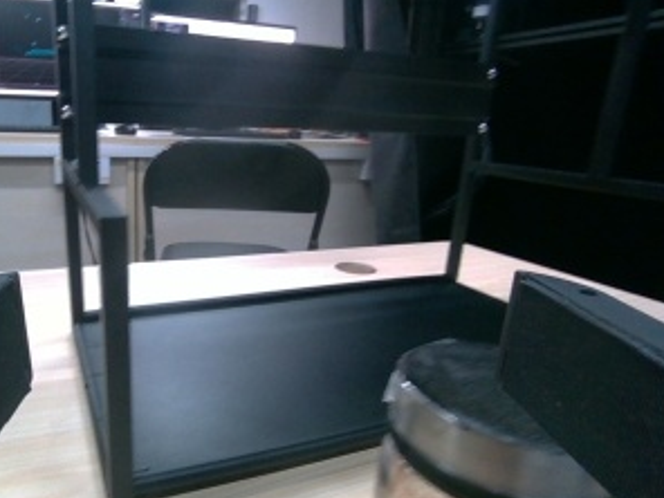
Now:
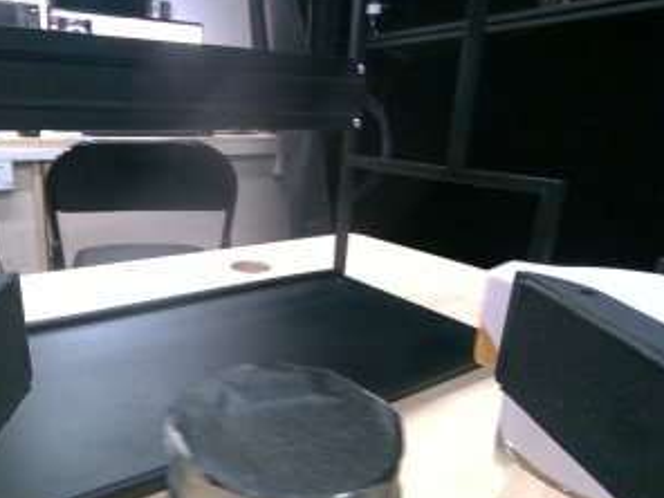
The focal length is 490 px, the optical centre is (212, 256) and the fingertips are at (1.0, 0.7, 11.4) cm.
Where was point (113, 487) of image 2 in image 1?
[249, 458]
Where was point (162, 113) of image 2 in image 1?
[289, 114]
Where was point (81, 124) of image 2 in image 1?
[208, 121]
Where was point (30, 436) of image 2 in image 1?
[160, 406]
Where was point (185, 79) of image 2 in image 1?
[307, 81]
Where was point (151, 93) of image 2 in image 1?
[278, 94]
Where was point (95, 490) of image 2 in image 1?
[231, 458]
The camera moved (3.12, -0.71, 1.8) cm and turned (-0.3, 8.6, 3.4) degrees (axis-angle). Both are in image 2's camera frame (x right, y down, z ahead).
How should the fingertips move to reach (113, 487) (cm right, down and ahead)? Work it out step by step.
Same point in image 1: (249, 458)
Lens distortion: small
Without the rotation = (249, 458) rotated by (0.3, -8.6, -3.4) degrees = (187, 454)
Shift in x = 187 - 113 = 74 px
Pixels from centre = 187 - 212 = -25 px
Depth = (focal length * move right - pixels from centre * move ahead) / shift = (490 * 3.12 - (-25) * 1.8) / 74 = (1528.8 - (-45)) / 74 = 1573.8 / 74 = 21.3 cm
Right of the camera = (x - centre x) * depth / focal length = (113 - 212) * 21.3 / 490 = -4.3 cm
Down from the camera = (y - centre y) * depth / focal length = (487 - 256) * 21.3 / 490 = 10.0 cm
From the fingertips = (right, down, depth) - fingertips = (-4.3, 10.0, 21.3) - (1.0, 0.7, 11.4) = (-5.3, 9.3, 9.9) cm
Would closing now pinch that exact spot? no
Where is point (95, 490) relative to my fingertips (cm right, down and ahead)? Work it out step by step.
Same point in image 1: (231, 458)
Lens distortion: small
Without the rotation = (231, 458) rotated by (0.3, -8.6, -3.4) degrees = (169, 456)
Shift in x = 169 - 95 = 74 px
Pixels from centre = 169 - 212 = -43 px
Depth = (focal length * move right - pixels from centre * move ahead) / shift = (490 * 3.12 - (-43) * 1.8) / 74 = (1528.8 - (-77.4)) / 74 = 1606.2 / 74 = 21.7 cm
Right of the camera = (x - centre x) * depth / focal length = (95 - 212) * 21.7 / 490 = -5.2 cm
Down from the camera = (y - centre y) * depth / focal length = (490 - 256) * 21.7 / 490 = 10.4 cm
From the fingertips = (right, down, depth) - fingertips = (-5.2, 10.4, 21.7) - (1.0, 0.7, 11.4) = (-6.2, 9.7, 10.3) cm
Would closing now pinch that exact spot? no
